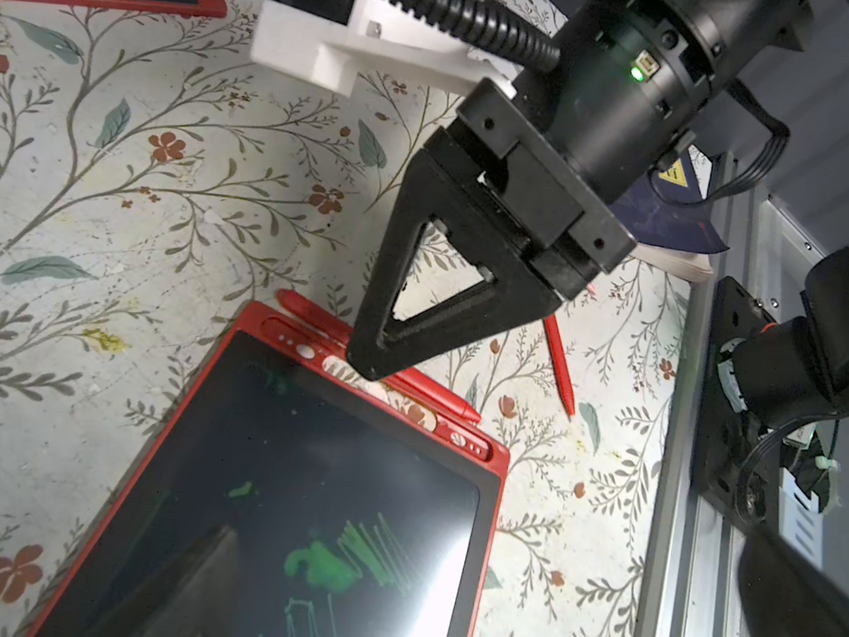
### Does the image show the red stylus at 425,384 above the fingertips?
Yep.

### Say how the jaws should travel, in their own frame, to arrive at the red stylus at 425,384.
Left 29 mm; down 87 mm; forward 144 mm.

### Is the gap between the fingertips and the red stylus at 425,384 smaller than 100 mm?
Nope.

